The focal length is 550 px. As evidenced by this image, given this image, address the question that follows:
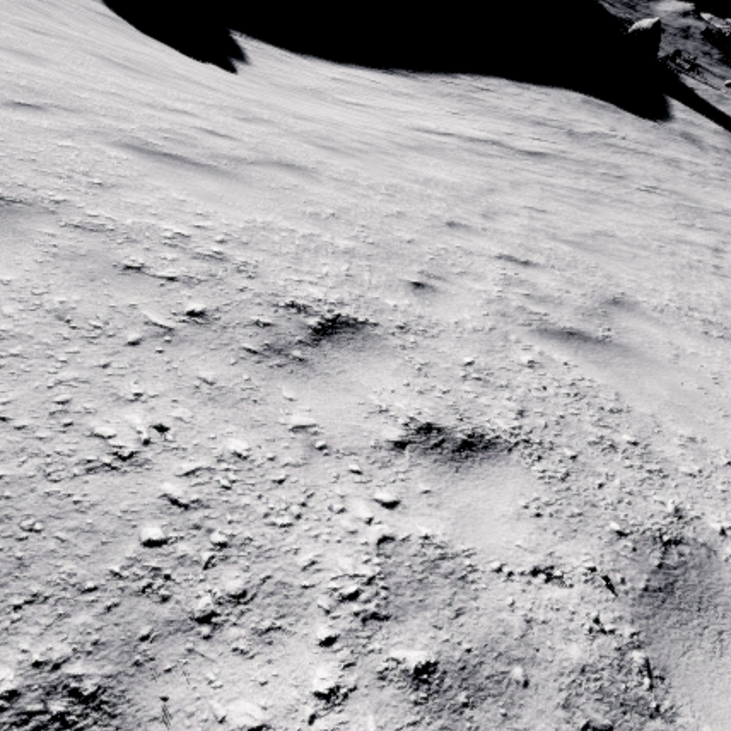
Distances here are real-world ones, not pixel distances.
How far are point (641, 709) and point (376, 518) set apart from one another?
1.10 m

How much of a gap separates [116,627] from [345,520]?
0.89 metres

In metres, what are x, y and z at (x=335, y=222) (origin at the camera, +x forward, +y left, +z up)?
(5.28, 0.30, 1.37)

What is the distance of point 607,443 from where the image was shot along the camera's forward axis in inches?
131

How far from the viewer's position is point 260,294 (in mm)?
3371

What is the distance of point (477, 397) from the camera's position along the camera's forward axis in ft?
10.8

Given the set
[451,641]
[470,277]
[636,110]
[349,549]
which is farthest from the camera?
[636,110]

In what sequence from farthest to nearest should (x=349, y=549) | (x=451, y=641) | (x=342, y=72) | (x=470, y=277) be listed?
(x=342, y=72) → (x=470, y=277) → (x=349, y=549) → (x=451, y=641)

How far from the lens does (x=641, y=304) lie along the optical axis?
20.7 ft

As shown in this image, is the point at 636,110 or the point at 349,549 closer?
the point at 349,549

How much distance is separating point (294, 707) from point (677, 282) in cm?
824

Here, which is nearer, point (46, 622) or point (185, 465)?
point (46, 622)

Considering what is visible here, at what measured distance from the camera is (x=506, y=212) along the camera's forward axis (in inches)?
352

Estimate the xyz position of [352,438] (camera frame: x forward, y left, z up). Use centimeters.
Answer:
(257, 6, -34)

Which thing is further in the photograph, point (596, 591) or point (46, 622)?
point (596, 591)

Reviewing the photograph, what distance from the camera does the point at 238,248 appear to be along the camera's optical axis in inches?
153

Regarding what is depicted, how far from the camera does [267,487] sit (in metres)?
2.13

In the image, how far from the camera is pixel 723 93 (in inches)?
2409

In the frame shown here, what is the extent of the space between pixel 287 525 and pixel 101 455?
28.6 inches

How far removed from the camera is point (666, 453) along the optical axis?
3.47m

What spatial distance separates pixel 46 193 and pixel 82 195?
0.24 metres

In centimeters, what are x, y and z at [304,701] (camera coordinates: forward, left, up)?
(151, 17, -95)

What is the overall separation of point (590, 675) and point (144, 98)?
8.39 meters
